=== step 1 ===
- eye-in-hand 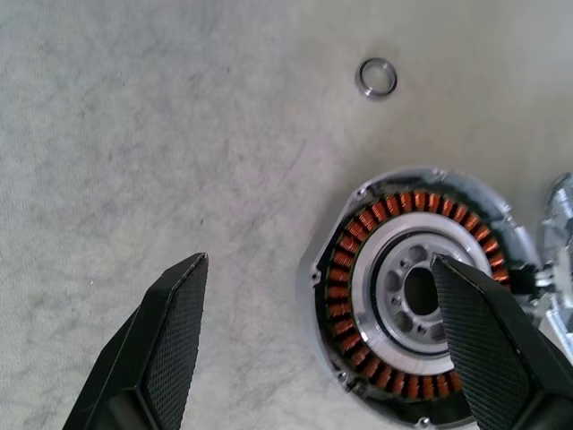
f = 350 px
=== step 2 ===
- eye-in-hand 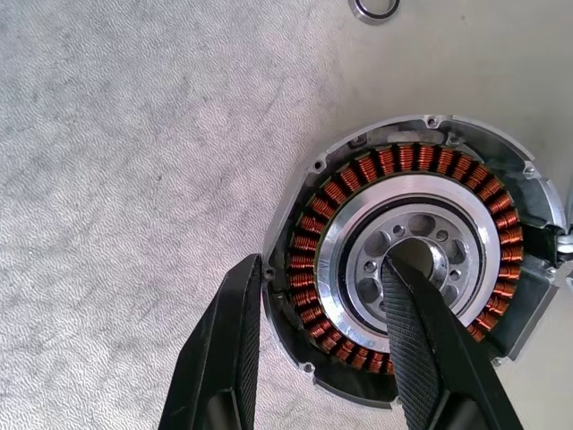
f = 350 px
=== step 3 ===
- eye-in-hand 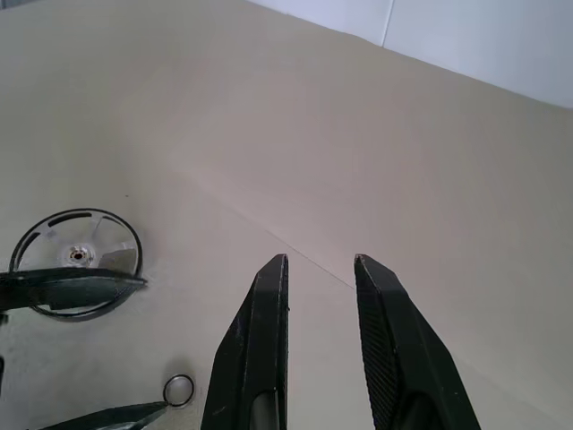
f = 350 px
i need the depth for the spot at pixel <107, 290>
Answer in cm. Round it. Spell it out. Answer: twenty-three centimetres
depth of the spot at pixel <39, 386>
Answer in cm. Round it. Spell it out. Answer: twenty-two centimetres
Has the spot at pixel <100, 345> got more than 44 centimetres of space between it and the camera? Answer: no
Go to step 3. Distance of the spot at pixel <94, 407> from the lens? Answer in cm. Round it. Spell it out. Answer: twenty-one centimetres
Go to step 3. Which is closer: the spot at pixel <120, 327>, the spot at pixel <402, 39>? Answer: the spot at pixel <120, 327>
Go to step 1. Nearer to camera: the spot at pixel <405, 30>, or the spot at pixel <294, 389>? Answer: the spot at pixel <294, 389>
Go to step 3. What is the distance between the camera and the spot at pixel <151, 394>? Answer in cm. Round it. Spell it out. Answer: twenty-two centimetres
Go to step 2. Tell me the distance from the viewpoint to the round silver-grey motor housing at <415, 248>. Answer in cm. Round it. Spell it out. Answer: eleven centimetres
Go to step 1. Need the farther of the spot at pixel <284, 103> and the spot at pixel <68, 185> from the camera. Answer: the spot at pixel <284, 103>
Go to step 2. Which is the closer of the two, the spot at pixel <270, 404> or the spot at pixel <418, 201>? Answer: the spot at pixel <418, 201>
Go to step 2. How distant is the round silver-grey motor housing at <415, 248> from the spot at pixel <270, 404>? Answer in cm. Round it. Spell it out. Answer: eight centimetres
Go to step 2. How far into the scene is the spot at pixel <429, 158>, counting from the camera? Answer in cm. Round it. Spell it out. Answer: ten centimetres
